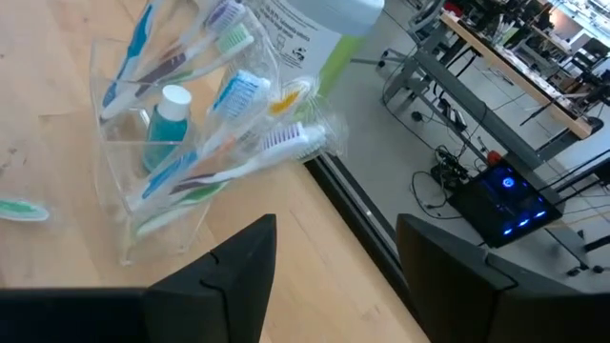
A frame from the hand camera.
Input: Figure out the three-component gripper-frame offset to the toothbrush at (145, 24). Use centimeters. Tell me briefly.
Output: Travel 13.3 cm left, 8.1 cm up and 16.0 cm forward.
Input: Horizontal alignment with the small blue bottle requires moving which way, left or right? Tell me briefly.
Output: Left, as far as I can tell.
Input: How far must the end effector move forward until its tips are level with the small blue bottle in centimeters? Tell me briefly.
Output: Approximately 15.4 cm.
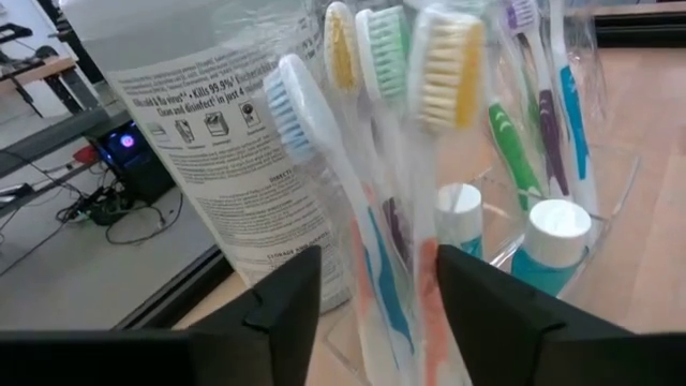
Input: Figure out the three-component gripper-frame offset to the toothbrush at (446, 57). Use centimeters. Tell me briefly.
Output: Travel 1.7 cm right, 5.9 cm up and 0.5 cm forward.
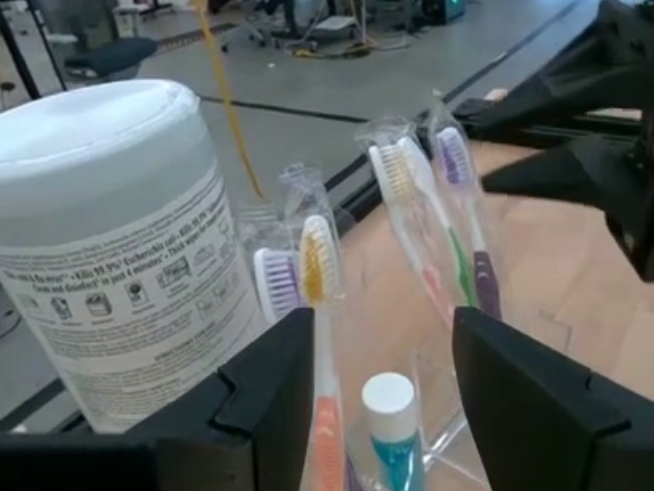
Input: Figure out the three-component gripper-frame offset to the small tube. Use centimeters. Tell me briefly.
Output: Travel 1.3 cm right, 8.3 cm down and 7.7 cm forward.
